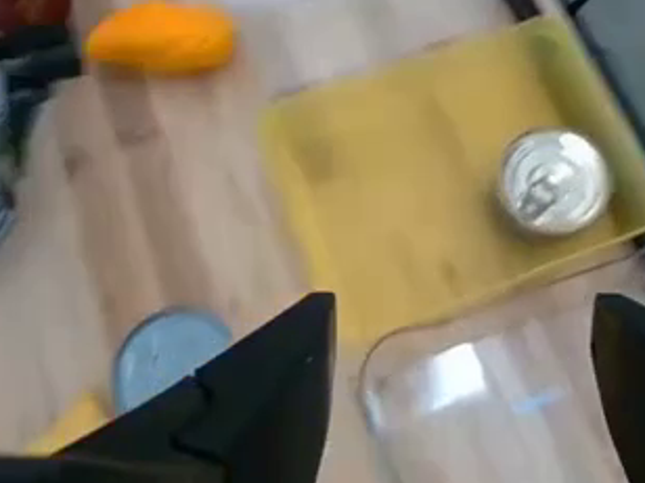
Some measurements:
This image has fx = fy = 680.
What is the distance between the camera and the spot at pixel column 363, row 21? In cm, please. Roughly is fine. Roughly 60 cm from the viewpoint.
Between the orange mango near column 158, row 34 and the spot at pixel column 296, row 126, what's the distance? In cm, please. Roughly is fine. Straight line: 13 cm.
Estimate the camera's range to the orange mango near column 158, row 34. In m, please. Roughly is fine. Looks like 0.56 m.
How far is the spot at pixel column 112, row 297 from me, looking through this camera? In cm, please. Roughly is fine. 53 cm from the camera.
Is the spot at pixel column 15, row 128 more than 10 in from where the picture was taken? Yes
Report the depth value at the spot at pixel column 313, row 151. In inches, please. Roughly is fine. Roughly 22 in from the viewpoint.
